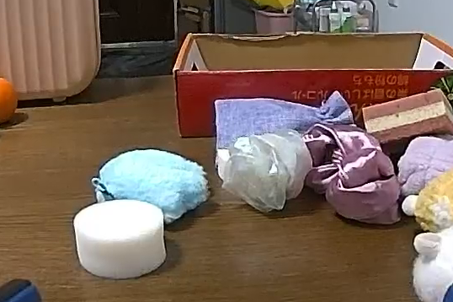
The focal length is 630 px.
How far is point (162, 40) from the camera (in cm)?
516.5
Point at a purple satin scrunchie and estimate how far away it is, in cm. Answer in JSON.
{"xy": [352, 170], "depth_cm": 44.6}
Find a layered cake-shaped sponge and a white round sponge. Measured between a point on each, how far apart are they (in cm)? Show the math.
Layered cake-shaped sponge: pixel (409, 113), depth ≈ 50.9 cm
White round sponge: pixel (119, 238), depth ≈ 38.8 cm
Offset across the image ≈ 23.1 cm
Depth offset = 50.9 − 38.8 = 12.1 cm
Distance = √(offset across the image² + depth offset²) = √(23.1² + 12.1²) = 26.1 cm
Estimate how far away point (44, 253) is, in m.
0.43
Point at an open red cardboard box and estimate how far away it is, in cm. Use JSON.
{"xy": [322, 77], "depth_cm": 63.4}
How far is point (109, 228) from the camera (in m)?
0.40
